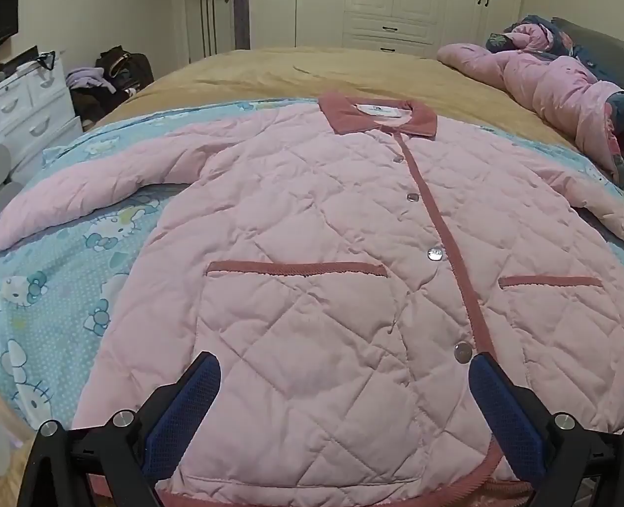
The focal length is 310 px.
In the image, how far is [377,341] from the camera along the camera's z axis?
20.1 cm

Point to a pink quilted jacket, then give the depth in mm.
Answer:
(333, 264), 249 mm

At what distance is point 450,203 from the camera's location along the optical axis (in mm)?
330

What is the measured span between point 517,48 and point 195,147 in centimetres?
160.7

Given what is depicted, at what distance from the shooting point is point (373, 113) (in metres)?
0.545

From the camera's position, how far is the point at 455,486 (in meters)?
0.126

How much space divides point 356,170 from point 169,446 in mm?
372

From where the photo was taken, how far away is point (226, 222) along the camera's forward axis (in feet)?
0.979

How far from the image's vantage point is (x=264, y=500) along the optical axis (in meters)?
0.131

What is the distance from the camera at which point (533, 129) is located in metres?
0.679

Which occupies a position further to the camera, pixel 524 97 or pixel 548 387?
pixel 524 97

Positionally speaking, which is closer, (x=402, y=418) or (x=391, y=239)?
(x=402, y=418)

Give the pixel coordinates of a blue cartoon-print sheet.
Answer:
(71, 274)

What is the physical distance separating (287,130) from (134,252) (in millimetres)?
305

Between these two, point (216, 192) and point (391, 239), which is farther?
point (216, 192)

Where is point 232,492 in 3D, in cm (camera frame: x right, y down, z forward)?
(-5.1, 13.8, 13.4)

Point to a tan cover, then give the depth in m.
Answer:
(343, 71), 0.948 m

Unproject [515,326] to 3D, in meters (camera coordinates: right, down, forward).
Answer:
(0.163, 0.057, 0.200)

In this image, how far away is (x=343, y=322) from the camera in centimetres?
21.0

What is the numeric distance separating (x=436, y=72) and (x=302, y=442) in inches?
58.97
